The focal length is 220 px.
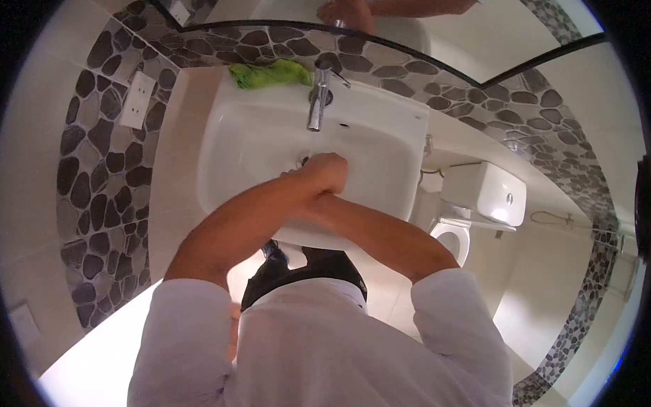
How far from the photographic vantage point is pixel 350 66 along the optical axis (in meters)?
0.354

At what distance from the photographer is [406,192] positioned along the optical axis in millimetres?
458

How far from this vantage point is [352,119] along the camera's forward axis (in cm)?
45.3

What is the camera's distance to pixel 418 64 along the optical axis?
28.4cm

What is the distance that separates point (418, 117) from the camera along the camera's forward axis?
0.427 metres

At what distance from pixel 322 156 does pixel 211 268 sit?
10.63 inches

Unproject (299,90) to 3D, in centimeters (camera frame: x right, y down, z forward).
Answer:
(-5.7, -24.8, 42.5)

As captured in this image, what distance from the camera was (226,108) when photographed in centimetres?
41.2

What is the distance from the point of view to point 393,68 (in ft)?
1.058

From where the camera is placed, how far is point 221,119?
41.3 centimetres

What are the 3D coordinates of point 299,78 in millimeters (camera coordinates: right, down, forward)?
(-53, -264, 399)

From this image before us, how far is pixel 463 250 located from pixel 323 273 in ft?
2.865

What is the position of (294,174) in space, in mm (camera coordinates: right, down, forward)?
(-52, -49, 355)

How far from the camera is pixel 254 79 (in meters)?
0.392
